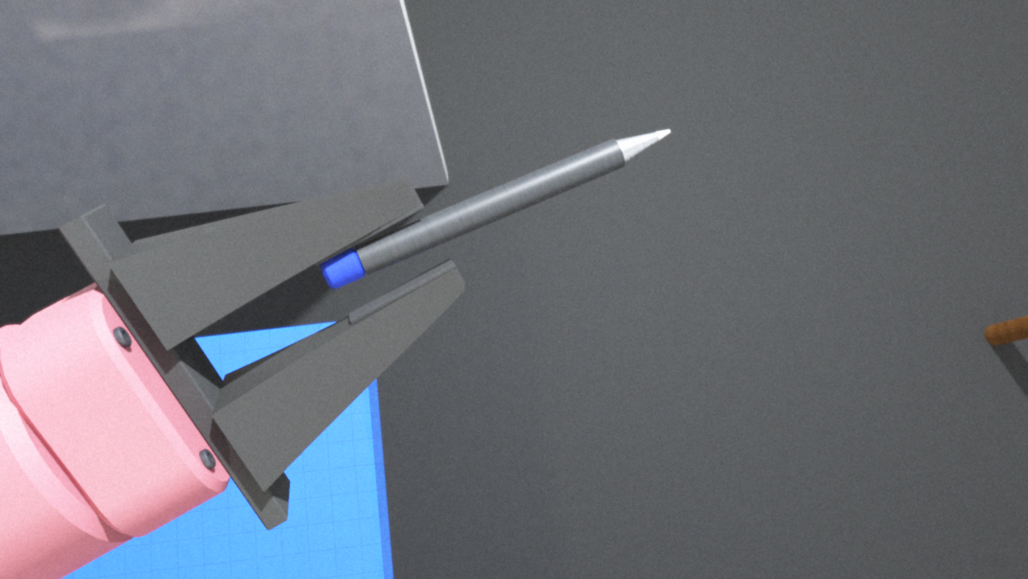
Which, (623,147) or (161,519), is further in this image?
(623,147)

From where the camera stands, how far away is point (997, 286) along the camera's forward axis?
1.150 m

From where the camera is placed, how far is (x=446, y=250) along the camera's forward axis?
1164 mm

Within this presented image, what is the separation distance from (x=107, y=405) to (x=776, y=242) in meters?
1.088

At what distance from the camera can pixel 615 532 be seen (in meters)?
1.092

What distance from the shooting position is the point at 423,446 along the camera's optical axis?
1114 mm

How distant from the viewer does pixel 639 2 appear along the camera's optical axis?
123.3 centimetres

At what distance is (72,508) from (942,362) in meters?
1.168

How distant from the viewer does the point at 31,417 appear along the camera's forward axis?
177mm

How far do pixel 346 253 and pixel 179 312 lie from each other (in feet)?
0.134

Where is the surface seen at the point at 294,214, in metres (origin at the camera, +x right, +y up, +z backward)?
(-0.052, 0.018, -0.198)

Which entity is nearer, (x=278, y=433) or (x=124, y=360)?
(x=124, y=360)

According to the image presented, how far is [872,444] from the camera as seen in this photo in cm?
111.1

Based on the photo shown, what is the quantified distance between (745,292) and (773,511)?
293mm

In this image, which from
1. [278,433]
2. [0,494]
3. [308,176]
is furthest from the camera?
[308,176]

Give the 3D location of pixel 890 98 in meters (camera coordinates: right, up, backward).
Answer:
(0.543, 0.275, -1.203)

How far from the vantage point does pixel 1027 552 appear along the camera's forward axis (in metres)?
1.084

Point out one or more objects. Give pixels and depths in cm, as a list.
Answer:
- pen (484, 209): 20.9 cm
